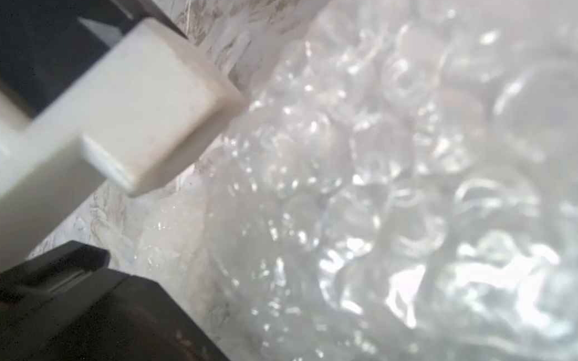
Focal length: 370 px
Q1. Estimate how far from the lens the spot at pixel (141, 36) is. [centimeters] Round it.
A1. That's 8 cm.

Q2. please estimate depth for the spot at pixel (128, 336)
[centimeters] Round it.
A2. Somewhere near 12 cm.

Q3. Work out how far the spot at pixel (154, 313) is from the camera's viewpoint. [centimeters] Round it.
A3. Around 12 cm.

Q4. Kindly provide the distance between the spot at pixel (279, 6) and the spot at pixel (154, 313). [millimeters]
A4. Just about 147 mm.

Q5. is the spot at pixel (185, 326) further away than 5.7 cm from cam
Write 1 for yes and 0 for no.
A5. 1

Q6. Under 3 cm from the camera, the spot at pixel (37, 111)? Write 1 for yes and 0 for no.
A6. 0

